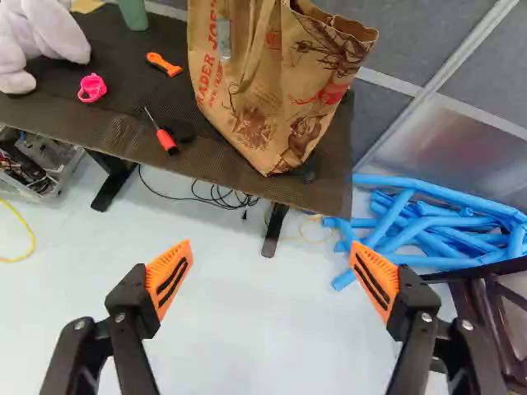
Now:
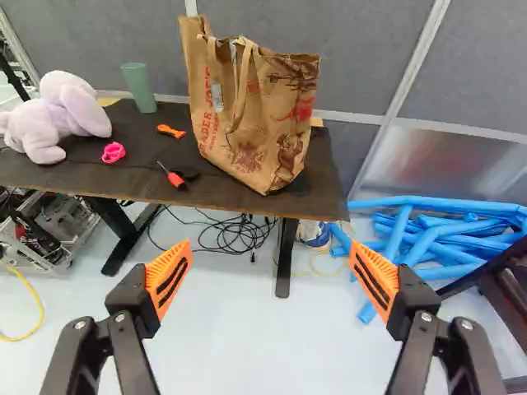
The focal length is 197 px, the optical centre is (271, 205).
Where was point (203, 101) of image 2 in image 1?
[205, 38]
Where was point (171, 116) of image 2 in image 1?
[166, 39]
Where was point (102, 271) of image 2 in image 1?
[92, 206]
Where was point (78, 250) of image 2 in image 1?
[65, 180]
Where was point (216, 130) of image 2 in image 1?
[219, 83]
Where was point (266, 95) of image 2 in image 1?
[288, 67]
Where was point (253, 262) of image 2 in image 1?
[244, 219]
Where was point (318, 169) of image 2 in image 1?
[331, 149]
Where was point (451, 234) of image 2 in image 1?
[442, 226]
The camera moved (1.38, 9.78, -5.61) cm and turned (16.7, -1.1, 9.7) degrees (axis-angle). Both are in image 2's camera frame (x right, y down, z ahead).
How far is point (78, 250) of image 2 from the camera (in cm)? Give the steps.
In image 1: (65, 180)
Lens distortion: too large to triangulate
Depth: about 106.8 cm
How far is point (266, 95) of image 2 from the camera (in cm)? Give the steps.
In image 1: (288, 67)
Lens distortion: small
With the camera's turn undone = (288, 67) rotated by (-16.7, 1.1, -9.7) degrees = (273, 139)
Parallax in y = 139 - 95 = 44 px
Pixels from centre = 139 - 205 = -66 px
Depth = (focal length * move down - pixels from centre * move ahead) / parallax = (197 * 9.78 - (-66) * (-5.61)) / 44 = (1926.66 - 370.26) / 44 = 1556.4 / 44 = 35.4 cm
